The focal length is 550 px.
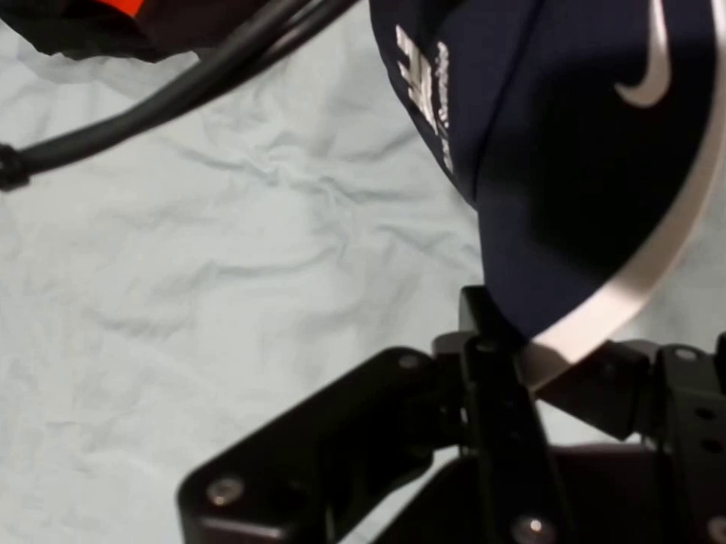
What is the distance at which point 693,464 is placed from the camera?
7.9 centimetres

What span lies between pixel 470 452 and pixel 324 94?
1.320 ft

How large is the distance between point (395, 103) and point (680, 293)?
25.1 centimetres

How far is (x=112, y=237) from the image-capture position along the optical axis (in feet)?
1.730

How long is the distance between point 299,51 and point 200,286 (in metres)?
0.217

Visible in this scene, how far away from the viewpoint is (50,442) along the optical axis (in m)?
0.564

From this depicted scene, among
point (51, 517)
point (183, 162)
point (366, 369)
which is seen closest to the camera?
point (366, 369)

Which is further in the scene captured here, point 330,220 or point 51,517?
point 51,517

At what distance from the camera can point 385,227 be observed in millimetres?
439

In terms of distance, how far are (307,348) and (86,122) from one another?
29.5 cm

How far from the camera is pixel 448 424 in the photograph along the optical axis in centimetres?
12.2

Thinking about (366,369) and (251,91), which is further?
(251,91)

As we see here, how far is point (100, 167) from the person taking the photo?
0.527 meters

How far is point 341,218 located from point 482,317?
12.54 inches

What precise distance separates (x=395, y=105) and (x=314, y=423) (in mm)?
366

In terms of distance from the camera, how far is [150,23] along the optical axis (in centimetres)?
43.1

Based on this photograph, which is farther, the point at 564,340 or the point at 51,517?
the point at 51,517

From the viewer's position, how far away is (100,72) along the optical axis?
0.520 m

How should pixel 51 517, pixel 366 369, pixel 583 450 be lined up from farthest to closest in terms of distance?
pixel 51 517 > pixel 366 369 > pixel 583 450

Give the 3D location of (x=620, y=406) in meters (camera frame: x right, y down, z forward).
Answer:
(0.046, 0.024, 0.096)

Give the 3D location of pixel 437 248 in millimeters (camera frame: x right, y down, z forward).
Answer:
(58, -18, 426)

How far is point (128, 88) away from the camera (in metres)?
0.511

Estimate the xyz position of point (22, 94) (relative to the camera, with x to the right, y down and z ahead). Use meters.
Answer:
(-0.321, -0.168, 0.550)
